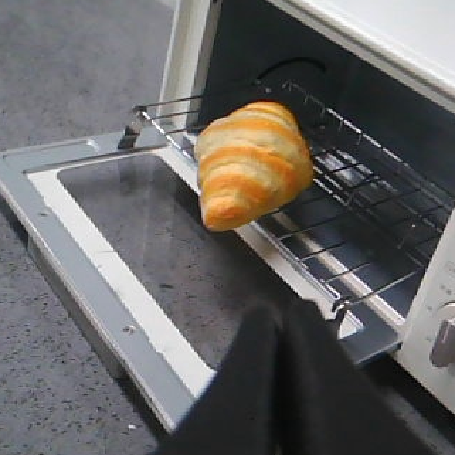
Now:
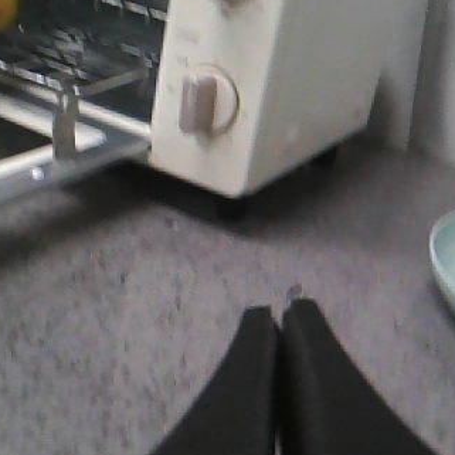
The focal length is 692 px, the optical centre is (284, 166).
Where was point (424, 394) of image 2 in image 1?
out of view
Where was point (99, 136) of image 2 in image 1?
[358, 326]
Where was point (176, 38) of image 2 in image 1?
[444, 267]
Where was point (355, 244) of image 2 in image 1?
out of view
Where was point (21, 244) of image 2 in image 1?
hidden
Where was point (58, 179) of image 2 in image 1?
hidden
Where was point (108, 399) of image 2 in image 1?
out of view
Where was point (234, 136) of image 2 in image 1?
out of view
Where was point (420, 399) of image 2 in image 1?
out of view
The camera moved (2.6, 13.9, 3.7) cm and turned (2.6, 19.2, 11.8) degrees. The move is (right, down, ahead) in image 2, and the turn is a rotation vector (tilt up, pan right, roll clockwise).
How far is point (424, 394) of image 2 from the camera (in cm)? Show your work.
In image 1: out of view, so can't triangulate
Estimated depth ≈ 28.7 cm
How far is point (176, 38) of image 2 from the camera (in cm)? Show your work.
In image 1: (444, 267)
Lens distortion: small
With the camera's turn undone = (444, 267) rotated by (-2.6, -19.2, -11.8) degrees = (231, 286)
Shift in y = 286 - 38 = 248 px
Pixels from centre = 286 - 166 = 120 px
Depth = (focal length × move down - pixels from centre × move ahead) / shift = (692 × 13.9 - 120 × 3.7) / 248 = (9618.8 - 444) / 248 = 9174.8 / 248 = 37.0 cm
